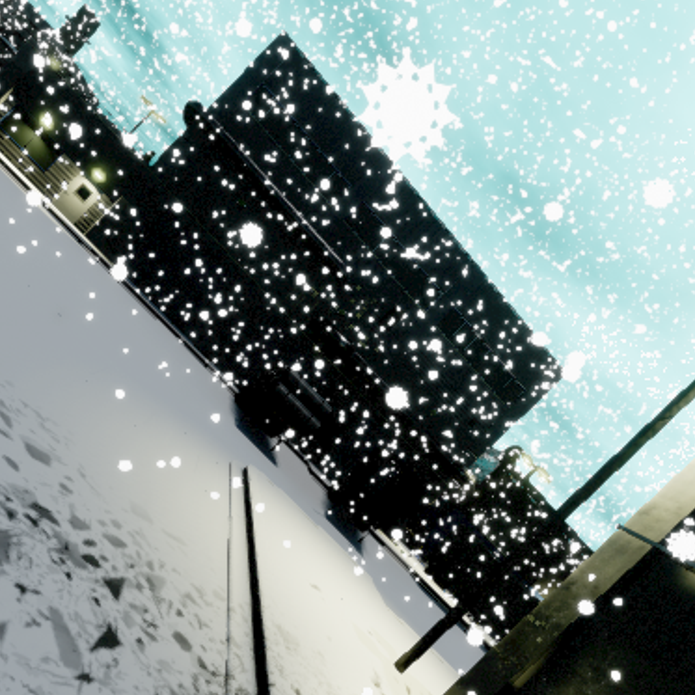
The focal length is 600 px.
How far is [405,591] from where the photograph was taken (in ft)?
78.4

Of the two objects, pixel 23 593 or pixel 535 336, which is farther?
pixel 535 336

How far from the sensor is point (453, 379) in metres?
36.7

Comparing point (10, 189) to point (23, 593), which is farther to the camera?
point (10, 189)

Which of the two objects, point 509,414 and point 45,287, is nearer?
point 45,287

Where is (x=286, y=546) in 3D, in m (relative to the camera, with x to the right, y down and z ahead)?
(-1.28, 4.10, 11.66)

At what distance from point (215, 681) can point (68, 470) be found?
312 centimetres

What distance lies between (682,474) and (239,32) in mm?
10100

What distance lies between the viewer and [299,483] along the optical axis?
951 inches

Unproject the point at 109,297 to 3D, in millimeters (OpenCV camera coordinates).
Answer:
(-9206, -1815, 22906)

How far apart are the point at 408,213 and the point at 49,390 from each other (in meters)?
29.2

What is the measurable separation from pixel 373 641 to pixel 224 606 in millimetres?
4998

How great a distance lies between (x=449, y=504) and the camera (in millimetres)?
49657

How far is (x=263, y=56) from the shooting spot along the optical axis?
111 feet

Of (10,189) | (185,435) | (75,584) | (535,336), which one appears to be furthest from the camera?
(10,189)

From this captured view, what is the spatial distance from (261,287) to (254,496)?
875 inches

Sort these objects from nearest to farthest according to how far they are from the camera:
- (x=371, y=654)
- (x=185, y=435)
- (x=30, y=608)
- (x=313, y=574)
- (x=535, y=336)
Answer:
1. (x=30, y=608)
2. (x=535, y=336)
3. (x=371, y=654)
4. (x=313, y=574)
5. (x=185, y=435)

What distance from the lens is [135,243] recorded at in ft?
108

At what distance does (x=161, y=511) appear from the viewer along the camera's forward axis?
27.4 ft

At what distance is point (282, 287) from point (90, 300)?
16555 mm

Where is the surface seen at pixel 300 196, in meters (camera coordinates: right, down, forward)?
(-2.73, -8.05, 34.55)

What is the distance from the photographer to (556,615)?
10.1m

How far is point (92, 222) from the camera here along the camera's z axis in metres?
32.5
